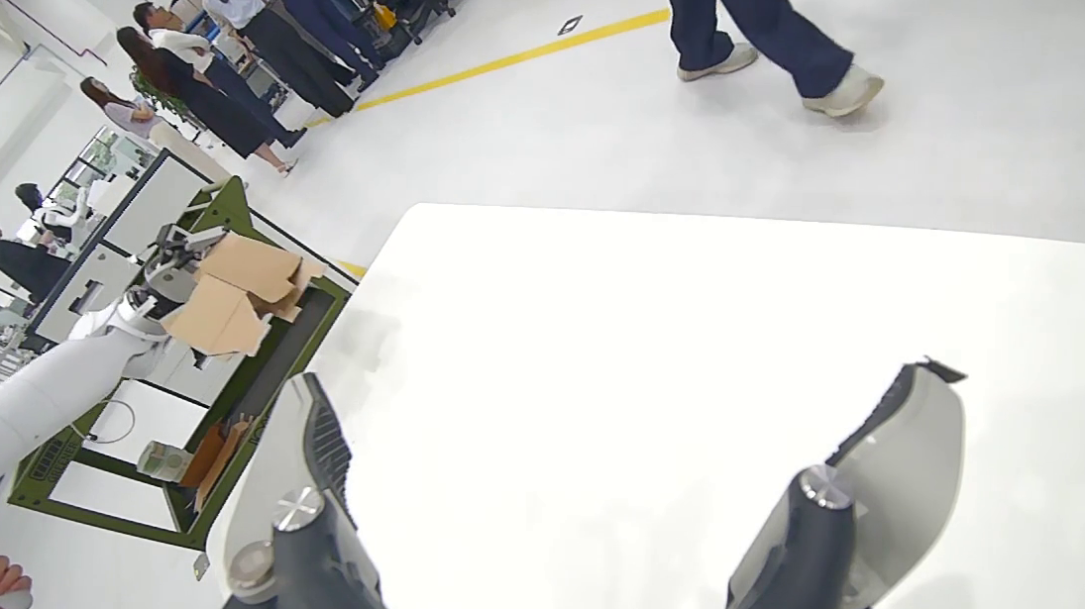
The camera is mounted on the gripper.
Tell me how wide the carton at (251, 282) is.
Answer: Side to side, the width of the carton at (251, 282) is about 10.4 centimeters.
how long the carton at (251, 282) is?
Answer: At its longest, the carton at (251, 282) measures roughly 15.5 centimeters.
